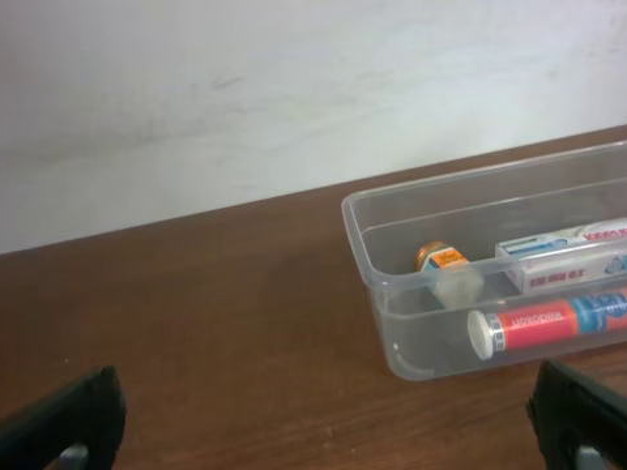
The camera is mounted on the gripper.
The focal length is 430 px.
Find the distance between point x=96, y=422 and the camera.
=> 3.4 inches
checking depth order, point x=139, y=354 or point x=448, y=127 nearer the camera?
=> point x=139, y=354
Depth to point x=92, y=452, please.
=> 3.4 inches
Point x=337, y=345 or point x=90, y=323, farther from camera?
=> point x=90, y=323
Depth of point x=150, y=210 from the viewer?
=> 25.0 inches
